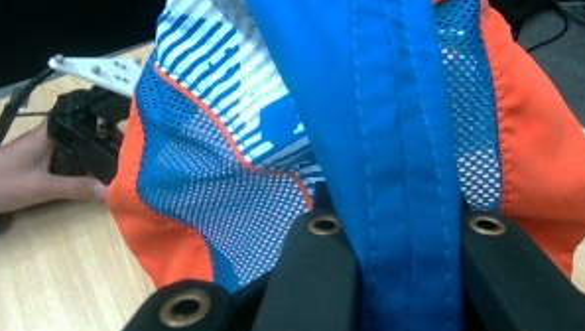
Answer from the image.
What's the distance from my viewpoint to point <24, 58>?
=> 1.385 m.
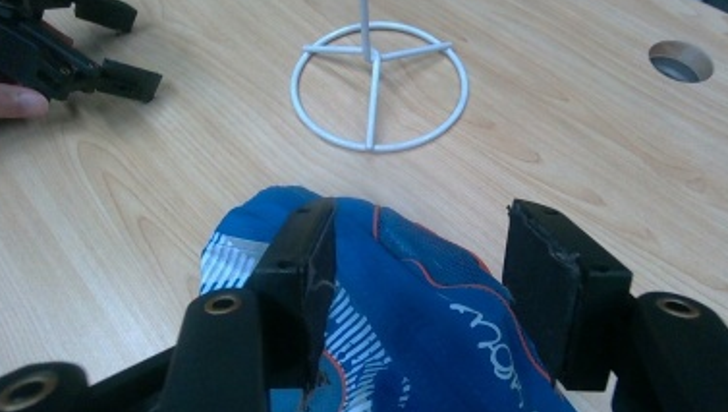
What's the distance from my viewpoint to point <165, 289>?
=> 0.255 m.
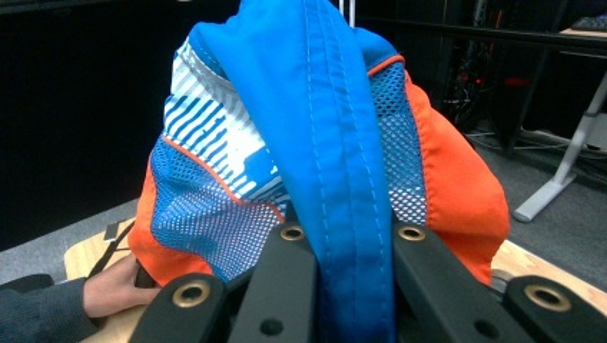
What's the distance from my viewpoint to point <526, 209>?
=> 1.374 m.
